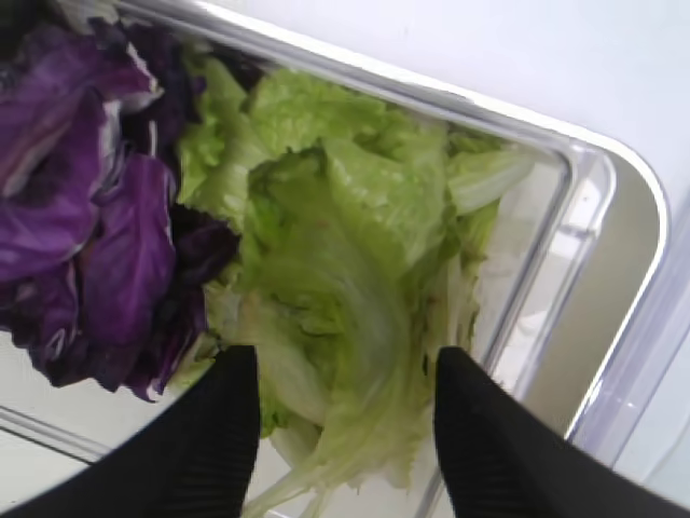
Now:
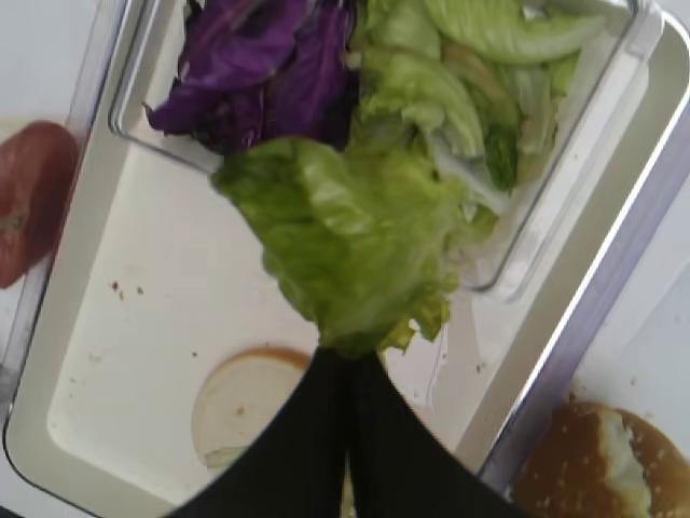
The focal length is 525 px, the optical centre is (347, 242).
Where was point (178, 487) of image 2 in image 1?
out of view
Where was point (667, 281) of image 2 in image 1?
[649, 460]
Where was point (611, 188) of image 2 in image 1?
[566, 351]
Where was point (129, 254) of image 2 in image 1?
out of view
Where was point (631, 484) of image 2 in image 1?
out of view
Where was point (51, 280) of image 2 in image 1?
out of view
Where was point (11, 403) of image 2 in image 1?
out of view
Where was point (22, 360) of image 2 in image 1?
out of view
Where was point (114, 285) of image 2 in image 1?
out of view
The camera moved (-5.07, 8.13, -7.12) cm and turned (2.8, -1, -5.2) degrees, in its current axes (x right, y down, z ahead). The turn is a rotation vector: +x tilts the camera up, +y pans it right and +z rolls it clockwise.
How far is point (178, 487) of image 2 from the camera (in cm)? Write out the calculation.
Same point in image 1: out of view, so can't triangulate
Depth ~ 32.7 cm
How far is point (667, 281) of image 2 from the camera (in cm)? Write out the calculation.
Same point in image 1: (649, 460)
Lens distortion: small
Without the rotation = (649, 460) rotated by (-2.8, 1, 5.2) degrees = (646, 521)
Shift in y = 521 - 281 = 240 px
Pixels from centre = 521 - 242 = 279 px
Depth = (focal length * move down - pixels from centre * move ahead) / shift = (525 * 8.13 - 279 * (-7.12)) / 240 = (4268.25 - (-1986.48)) / 240 = 6254.73 / 240 = 26.1 cm
